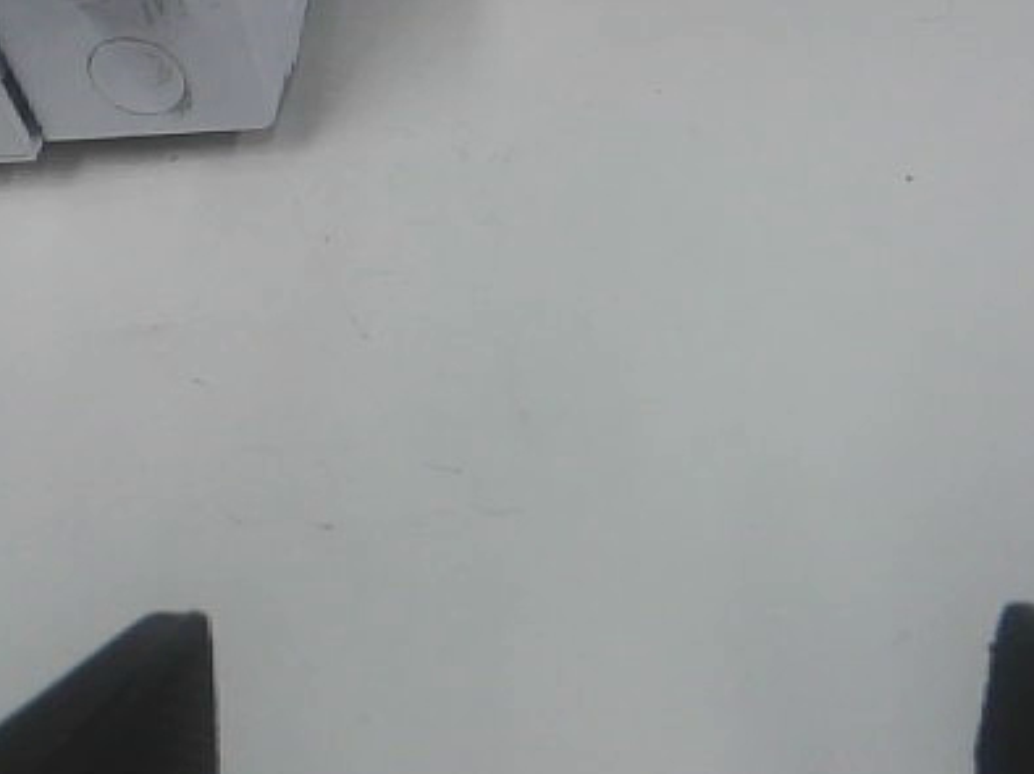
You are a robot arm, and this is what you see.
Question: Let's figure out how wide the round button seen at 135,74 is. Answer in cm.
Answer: About 3.4 cm

